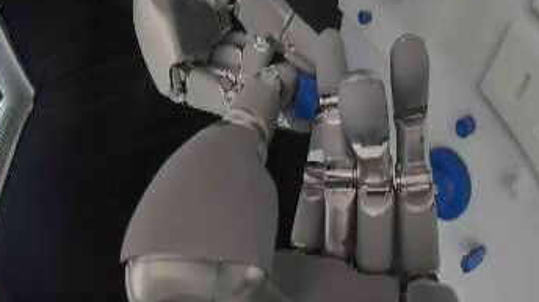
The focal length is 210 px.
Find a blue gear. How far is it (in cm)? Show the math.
Location: (445, 182)
Endpoints: (448, 147), (457, 218)
Apparent size = √((457 − 448)² + (218 − 147)²) = 72 px
True size ≈ 5.8 cm
Depth = focal length × true size / apparent size = 210 × 5.8 / 72 = 16.9 cm
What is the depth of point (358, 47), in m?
0.291
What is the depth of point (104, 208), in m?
0.584
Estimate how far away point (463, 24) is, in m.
0.132
